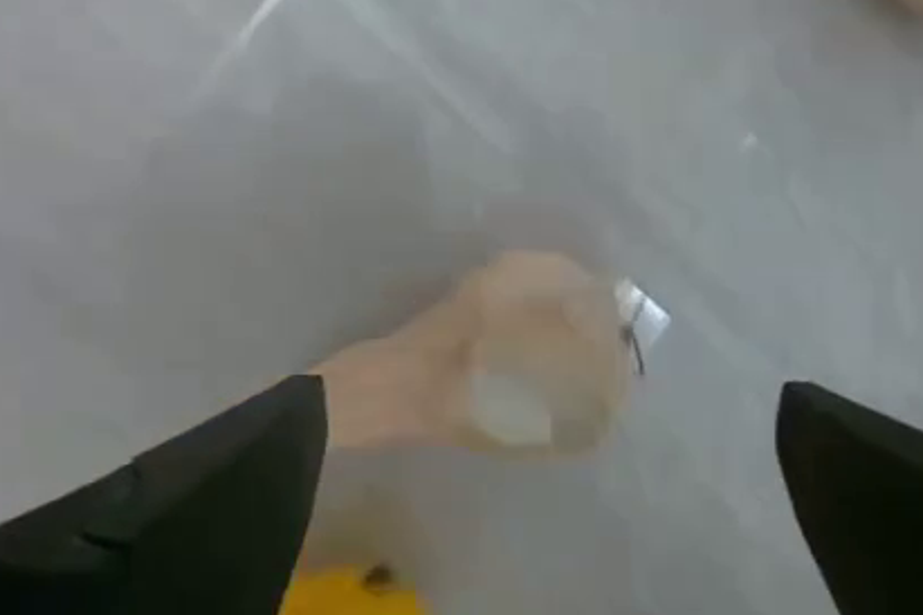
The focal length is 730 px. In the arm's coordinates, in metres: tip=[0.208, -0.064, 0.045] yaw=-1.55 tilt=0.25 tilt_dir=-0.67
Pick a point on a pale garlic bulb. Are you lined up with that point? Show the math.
Pale garlic bulb: pixel (510, 371)
Spot straight below the gripper: (528, 361)
Offset right in the picture ~ -0.003 m
Offset up in the picture ~ -0.002 m
Picture right, in the arm's axes = (cos(yaw), sin(yaw)) = (cos(-1.55), sin(-1.55)) = (0.021, -1.000)
Picture up, in the arm's axes = (-sin(yaw), cos(yaw)) = (1.000, 0.021)
Move = offset right * picture right + offset up * picture up = -0.003 * (0.021, -1.000) + (-0.002) * (1.000, 0.021) = (-0.002, 0.003) m
Target = tip + move = (0.208, -0.064) + (-0.002, 0.003) = (0.206, -0.061) m
Distance to move = sqrt((-0.002)**2 + 0.003**2) = 0.004 m
Lined up (within 0.02 m)? 0.004 < 0.02, so yes
